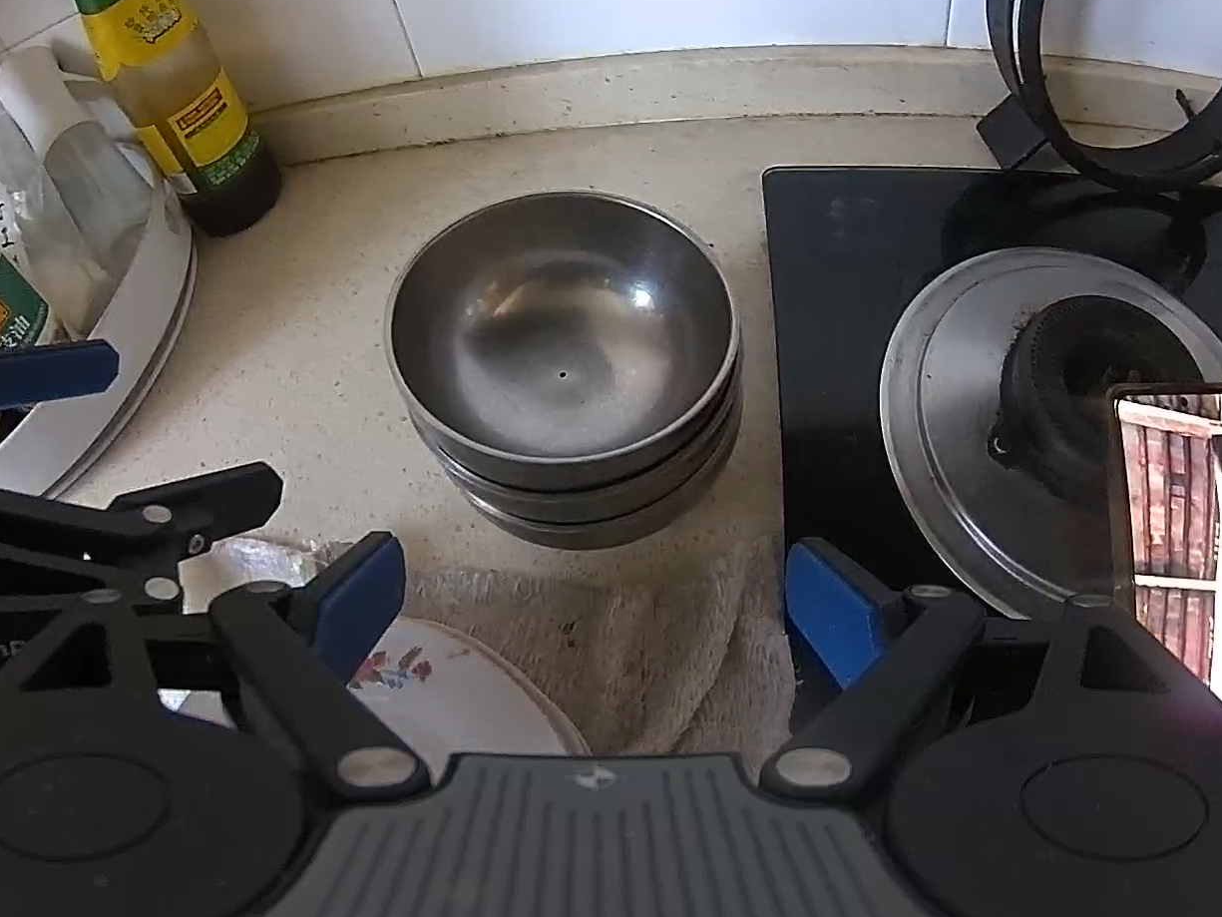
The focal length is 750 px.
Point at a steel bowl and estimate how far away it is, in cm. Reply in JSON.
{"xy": [558, 336], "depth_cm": 26.5}
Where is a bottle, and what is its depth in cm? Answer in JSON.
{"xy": [153, 48], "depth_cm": 33.4}
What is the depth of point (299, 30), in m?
0.41
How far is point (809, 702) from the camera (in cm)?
22.7
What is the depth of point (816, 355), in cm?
31.6
